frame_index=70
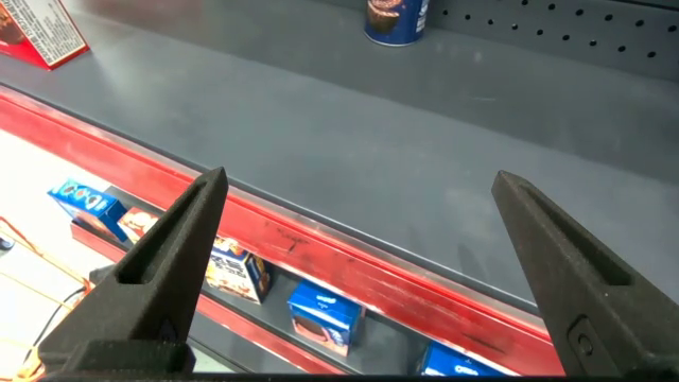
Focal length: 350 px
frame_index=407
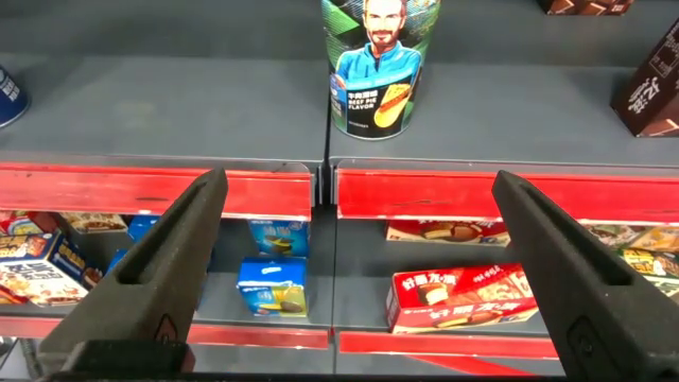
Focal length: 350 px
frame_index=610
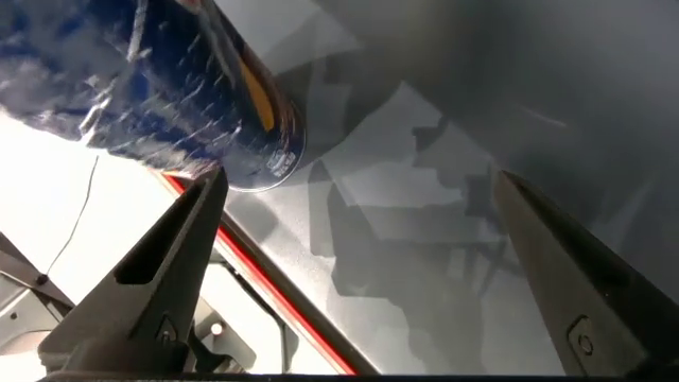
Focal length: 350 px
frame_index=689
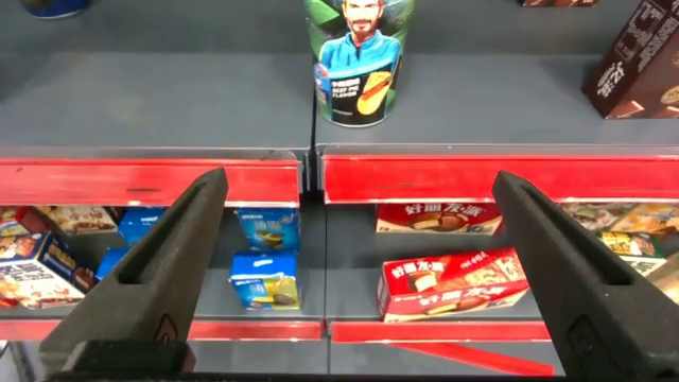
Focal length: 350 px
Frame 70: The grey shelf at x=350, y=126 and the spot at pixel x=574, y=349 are 246mm apart.
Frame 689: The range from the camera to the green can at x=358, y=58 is 255mm.
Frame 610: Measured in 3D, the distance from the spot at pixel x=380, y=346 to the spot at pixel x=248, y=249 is 102mm.
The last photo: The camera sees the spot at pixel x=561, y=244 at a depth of 89mm.
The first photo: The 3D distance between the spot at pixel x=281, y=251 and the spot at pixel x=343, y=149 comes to 97mm.
